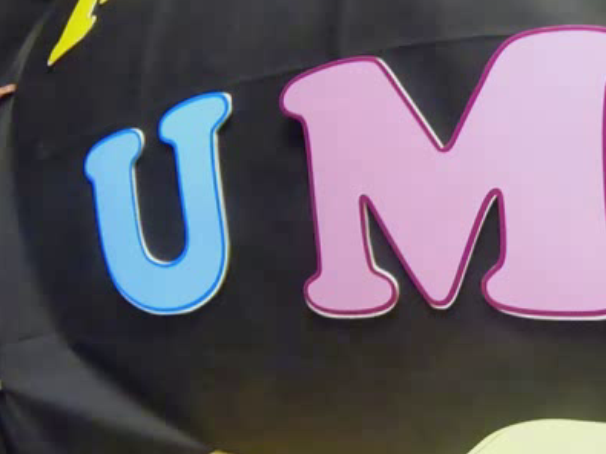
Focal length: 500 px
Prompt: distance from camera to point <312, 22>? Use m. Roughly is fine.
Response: Its depth is about 0.52 meters.

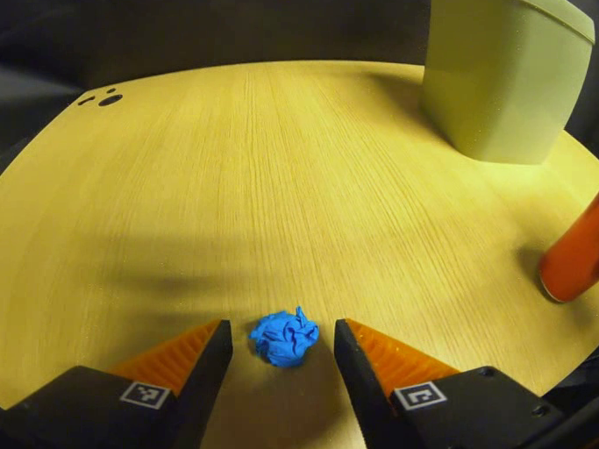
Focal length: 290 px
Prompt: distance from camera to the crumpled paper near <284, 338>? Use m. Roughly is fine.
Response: Its depth is about 0.15 meters.

